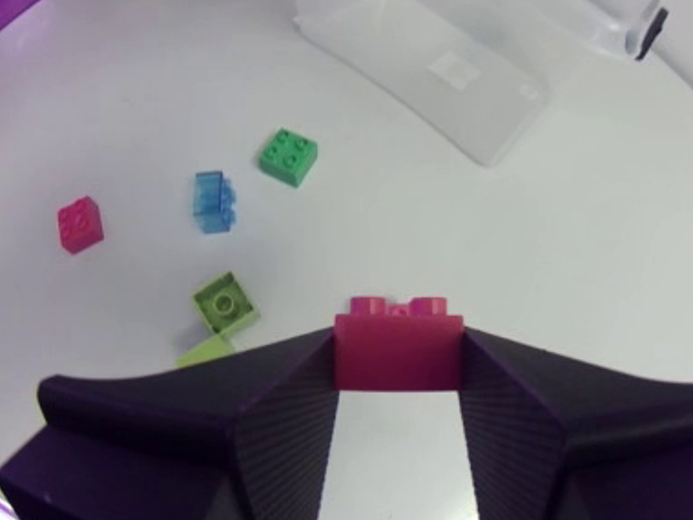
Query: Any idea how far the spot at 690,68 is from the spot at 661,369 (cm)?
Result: Approximately 42.6 cm.
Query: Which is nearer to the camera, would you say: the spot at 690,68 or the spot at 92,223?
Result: I'd say the spot at 92,223.
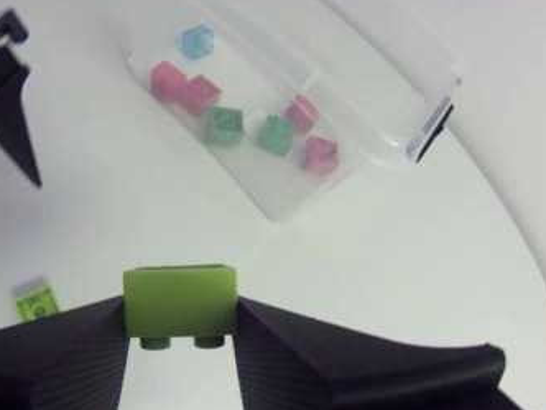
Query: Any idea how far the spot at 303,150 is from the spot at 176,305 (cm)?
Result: Approximately 18.4 cm.
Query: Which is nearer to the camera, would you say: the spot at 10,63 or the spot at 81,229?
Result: I'd say the spot at 10,63.
